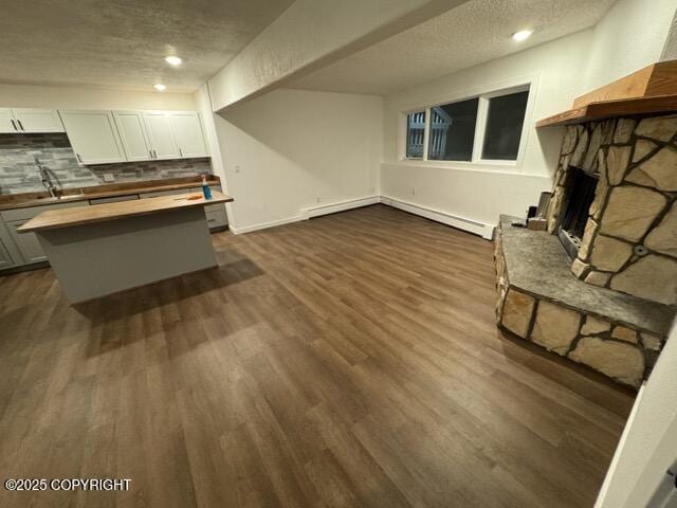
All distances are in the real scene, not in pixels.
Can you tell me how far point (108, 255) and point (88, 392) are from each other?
165 cm

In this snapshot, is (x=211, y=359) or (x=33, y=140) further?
(x=33, y=140)

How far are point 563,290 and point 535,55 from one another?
9.78 ft

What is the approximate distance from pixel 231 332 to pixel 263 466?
1.17m

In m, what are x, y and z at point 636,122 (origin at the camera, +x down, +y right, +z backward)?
(-0.79, 1.79, -1.55)

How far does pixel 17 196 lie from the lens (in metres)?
3.70

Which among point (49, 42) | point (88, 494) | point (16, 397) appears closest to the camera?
point (88, 494)

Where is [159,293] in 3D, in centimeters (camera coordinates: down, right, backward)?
(45, -204, -293)

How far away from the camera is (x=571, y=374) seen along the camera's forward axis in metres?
1.73

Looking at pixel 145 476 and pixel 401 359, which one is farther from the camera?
pixel 401 359

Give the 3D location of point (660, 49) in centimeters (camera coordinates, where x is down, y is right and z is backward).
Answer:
(-123, 194, -155)

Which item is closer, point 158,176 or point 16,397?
point 16,397

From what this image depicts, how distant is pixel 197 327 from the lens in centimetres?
234

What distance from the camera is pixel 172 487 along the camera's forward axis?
48.9 inches

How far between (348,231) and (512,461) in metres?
3.78

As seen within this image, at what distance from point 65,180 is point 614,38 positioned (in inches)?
268

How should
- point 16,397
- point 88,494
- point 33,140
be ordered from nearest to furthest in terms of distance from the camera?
point 88,494 < point 16,397 < point 33,140

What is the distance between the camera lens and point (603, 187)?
5.78 ft

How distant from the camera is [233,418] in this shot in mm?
1543

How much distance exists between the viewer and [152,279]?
3.15 metres

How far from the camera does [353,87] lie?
468cm

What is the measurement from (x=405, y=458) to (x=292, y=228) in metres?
4.22

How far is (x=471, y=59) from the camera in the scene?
3363 mm
